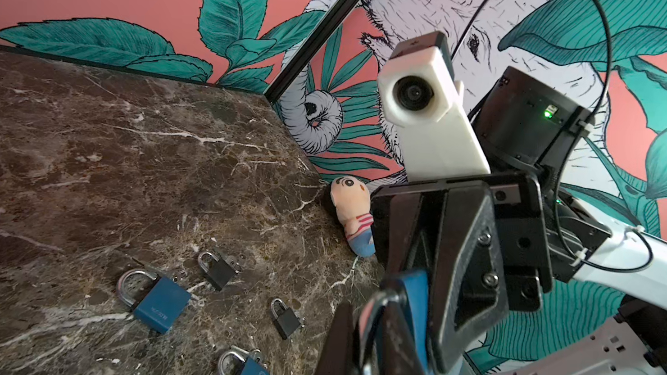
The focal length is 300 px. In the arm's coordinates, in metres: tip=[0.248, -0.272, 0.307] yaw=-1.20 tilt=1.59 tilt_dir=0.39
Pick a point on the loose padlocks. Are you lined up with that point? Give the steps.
Loose padlocks: at (160, 304)
Going straight down, the gripper lands at: (363, 320)
Error right in the picture ≈ -0.023 m
Error up in the picture ≈ 0.164 m
Picture right, in the arm's axes = (cos(yaw), sin(yaw)) = (cos(-1.20), sin(-1.20)) = (0.362, -0.932)
Picture up, in the arm's axes = (-sin(yaw), cos(yaw)) = (0.932, 0.362)
Move = error right · picture right + error up · picture up = -0.023 · (0.362, -0.932) + 0.164 · (0.932, 0.362) = (0.145, 0.081) m
Goal = tip + move = (0.248, -0.272) + (0.145, 0.081) = (0.393, -0.191) m
Length of the move = √(0.145² + 0.081²) = 0.166 m
Lined up (within 0.02 m)? 0.166 ≥ 0.02, so no
